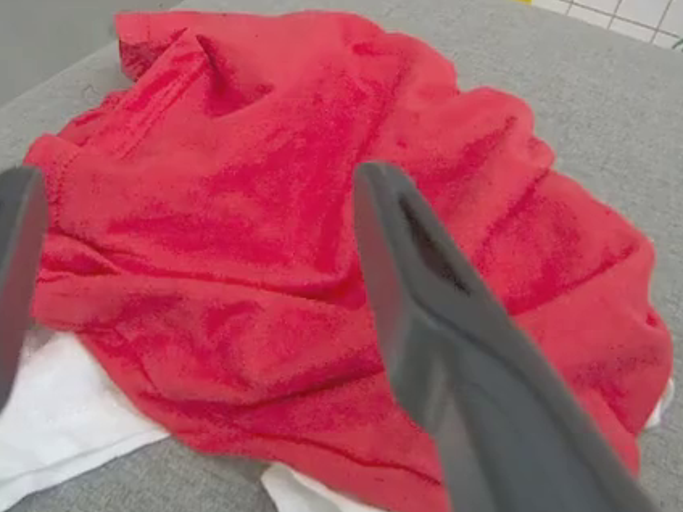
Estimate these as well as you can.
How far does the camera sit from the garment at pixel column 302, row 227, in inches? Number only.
10.5
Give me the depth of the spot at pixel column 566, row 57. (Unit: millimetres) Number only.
472
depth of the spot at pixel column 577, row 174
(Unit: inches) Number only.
14.5
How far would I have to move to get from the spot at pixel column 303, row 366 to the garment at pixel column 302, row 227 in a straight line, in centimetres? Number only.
5.0
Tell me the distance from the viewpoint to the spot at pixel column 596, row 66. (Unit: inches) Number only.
18.4
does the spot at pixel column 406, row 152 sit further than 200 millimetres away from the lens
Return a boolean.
true
